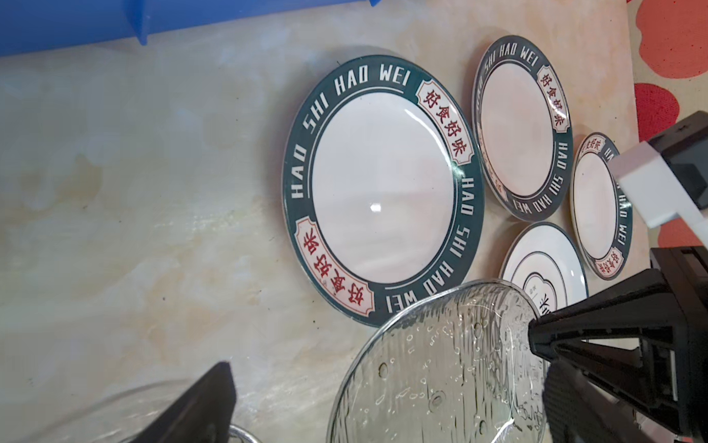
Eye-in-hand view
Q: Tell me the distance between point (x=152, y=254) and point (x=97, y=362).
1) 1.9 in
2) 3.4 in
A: 1
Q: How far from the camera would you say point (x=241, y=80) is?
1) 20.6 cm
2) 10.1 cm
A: 1
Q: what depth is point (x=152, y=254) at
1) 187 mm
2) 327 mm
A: 1
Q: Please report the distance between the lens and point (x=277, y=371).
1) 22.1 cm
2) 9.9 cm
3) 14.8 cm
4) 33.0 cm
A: 1
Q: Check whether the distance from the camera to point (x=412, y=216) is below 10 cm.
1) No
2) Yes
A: 1
